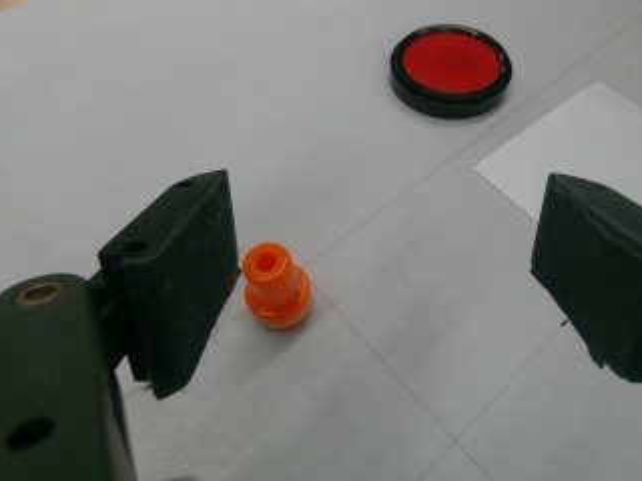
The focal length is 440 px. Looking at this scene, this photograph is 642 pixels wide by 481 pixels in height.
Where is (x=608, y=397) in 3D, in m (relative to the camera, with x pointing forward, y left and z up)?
(0.155, -0.109, -0.060)

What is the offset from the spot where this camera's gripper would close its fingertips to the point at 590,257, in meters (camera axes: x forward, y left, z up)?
(-0.021, -0.042, -0.008)

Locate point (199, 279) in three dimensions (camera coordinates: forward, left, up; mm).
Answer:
(93, 25, -8)

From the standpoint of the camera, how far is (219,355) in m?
0.18

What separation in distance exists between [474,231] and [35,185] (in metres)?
0.22

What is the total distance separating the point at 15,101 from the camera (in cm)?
26.5

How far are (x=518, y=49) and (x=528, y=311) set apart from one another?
0.18m

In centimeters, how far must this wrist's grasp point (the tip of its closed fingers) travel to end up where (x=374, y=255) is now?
8.9

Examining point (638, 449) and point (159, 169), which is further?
point (159, 169)

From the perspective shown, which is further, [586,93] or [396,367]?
[586,93]

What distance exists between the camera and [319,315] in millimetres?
182

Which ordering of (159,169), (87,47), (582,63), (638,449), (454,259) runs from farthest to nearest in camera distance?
(87,47)
(582,63)
(159,169)
(454,259)
(638,449)

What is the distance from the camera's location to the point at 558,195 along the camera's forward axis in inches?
3.77

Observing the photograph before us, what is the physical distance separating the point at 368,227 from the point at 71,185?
0.495 ft

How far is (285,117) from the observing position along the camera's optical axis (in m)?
0.24

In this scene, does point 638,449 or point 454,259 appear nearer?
point 638,449

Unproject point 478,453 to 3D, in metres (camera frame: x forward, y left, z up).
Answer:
(0.150, -0.056, -0.076)

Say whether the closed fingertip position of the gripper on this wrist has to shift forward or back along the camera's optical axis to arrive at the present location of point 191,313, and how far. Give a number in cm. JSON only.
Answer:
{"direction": "back", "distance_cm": 1.7}

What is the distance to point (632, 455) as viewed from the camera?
0.14 meters

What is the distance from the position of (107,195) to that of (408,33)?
0.666ft

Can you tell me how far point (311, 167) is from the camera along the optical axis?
22.4 cm

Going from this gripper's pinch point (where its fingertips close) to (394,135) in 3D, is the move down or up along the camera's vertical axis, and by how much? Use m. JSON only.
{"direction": "up", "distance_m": 0.052}

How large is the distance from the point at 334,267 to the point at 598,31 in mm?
239

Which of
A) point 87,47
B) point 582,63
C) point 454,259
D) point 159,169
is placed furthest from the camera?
point 87,47

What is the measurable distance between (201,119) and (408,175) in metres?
0.12

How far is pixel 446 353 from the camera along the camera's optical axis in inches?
6.65

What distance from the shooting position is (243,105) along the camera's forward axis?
0.825 feet
